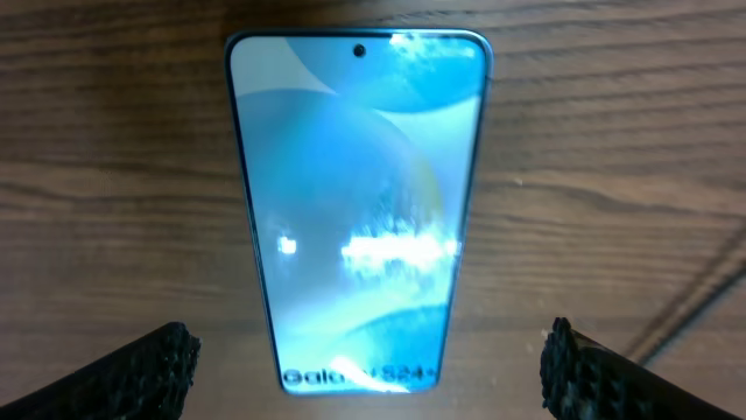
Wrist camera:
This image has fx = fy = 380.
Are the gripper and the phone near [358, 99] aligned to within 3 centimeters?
no

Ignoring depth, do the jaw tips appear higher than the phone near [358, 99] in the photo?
no

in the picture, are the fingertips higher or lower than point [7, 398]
higher

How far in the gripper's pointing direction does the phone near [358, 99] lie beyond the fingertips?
4.3 centimeters

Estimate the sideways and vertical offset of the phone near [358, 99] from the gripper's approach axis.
0.4 centimeters left, 5.3 centimeters up

